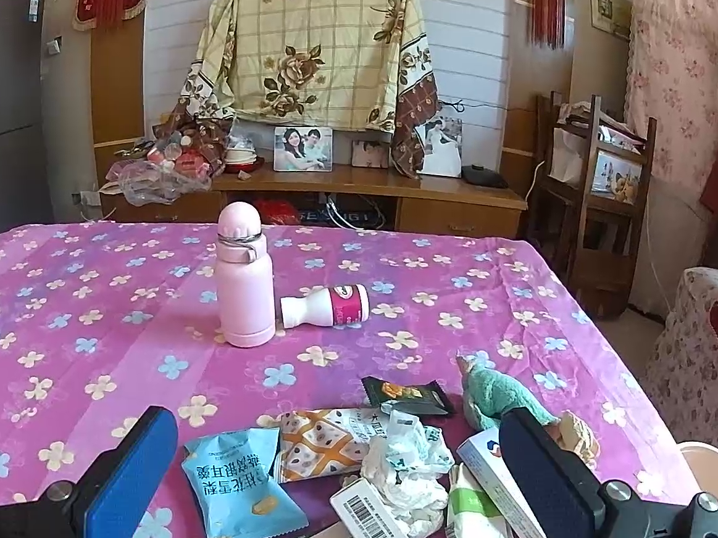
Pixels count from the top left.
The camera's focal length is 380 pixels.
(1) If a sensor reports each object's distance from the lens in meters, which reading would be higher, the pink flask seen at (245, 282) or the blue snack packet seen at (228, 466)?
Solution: the pink flask
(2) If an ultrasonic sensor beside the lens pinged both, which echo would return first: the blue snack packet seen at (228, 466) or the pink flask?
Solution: the blue snack packet
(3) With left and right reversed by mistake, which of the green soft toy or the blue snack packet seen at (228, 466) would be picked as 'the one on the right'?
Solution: the blue snack packet
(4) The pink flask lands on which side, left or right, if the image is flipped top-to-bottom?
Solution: left
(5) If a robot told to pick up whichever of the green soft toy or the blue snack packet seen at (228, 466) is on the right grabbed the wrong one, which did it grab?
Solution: the blue snack packet
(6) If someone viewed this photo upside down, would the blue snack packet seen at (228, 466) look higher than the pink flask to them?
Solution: yes
